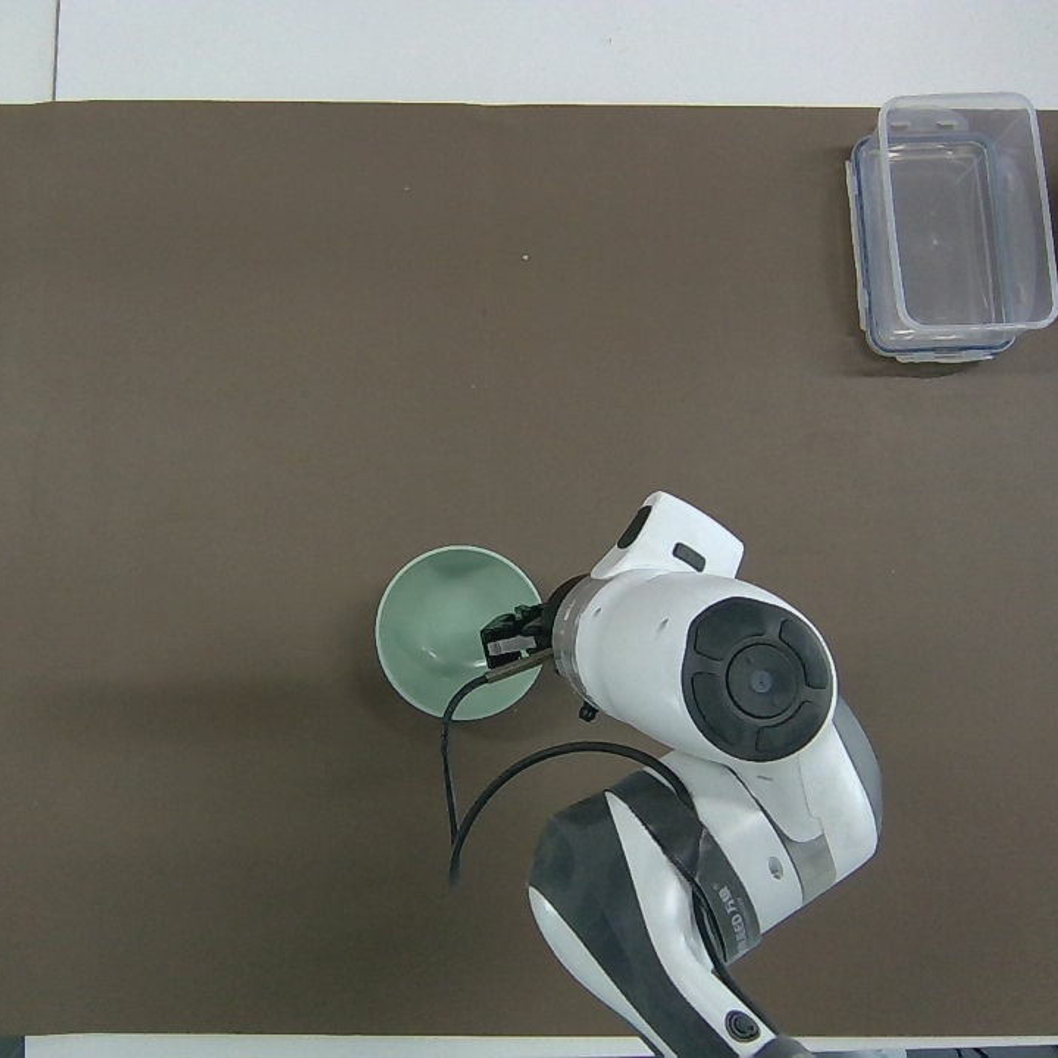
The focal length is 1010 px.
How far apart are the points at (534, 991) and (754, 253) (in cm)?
65.2
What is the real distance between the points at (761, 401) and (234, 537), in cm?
46.9
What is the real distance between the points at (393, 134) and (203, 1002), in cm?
75.4
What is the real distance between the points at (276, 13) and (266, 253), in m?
0.227
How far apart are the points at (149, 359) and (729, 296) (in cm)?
51.1
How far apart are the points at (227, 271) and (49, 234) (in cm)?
16.0
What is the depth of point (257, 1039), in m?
0.813
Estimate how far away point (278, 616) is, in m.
0.850
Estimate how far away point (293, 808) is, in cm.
83.6
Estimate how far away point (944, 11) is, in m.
0.915
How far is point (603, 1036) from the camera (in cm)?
81.3
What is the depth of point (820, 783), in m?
0.458
